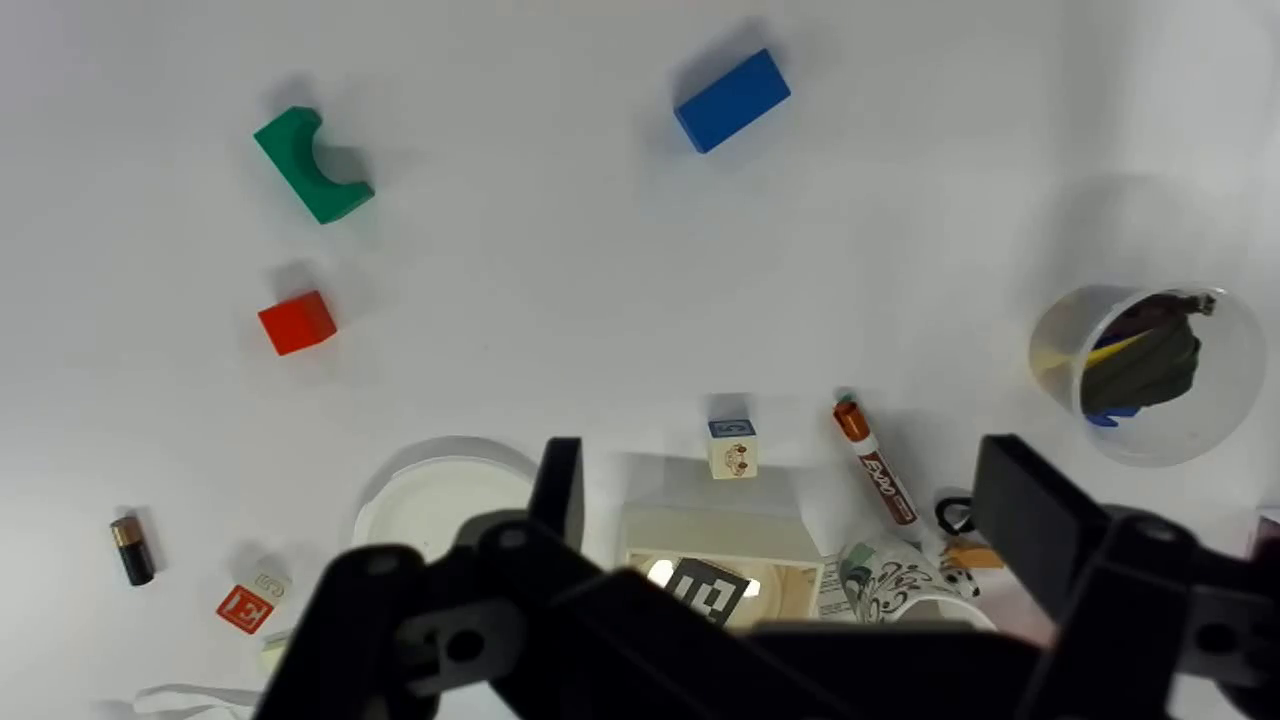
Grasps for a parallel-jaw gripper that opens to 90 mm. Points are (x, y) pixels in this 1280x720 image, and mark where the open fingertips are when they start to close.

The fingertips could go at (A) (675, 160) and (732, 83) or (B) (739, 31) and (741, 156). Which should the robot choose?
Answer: B

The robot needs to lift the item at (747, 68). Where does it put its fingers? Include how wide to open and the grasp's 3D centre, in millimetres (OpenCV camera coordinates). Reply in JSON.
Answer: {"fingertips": [[705, 66], [751, 141]], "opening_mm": 52, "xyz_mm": [51, -159, 447]}

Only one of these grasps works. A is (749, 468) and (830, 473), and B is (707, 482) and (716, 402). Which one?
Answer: B

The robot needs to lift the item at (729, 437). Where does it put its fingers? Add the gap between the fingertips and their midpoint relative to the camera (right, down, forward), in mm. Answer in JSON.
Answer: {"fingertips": [[692, 446], [765, 440]], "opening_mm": 51, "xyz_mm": [58, 55, 510]}

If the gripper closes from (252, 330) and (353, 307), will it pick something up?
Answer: Yes

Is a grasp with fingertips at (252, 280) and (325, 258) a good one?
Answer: No

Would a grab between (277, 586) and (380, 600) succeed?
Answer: No

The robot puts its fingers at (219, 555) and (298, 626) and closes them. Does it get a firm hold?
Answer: Yes

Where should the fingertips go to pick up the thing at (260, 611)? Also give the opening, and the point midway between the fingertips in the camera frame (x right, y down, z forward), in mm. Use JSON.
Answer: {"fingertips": [[229, 569], [289, 612]], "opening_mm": 52, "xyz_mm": [-278, 163, 529]}

